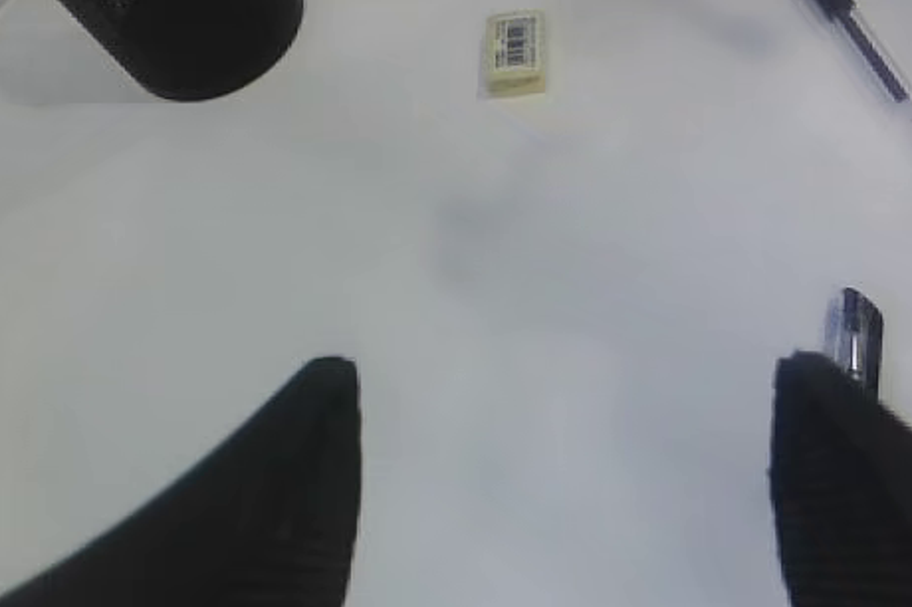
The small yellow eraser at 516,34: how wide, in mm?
23
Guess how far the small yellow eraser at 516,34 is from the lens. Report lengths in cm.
37.9
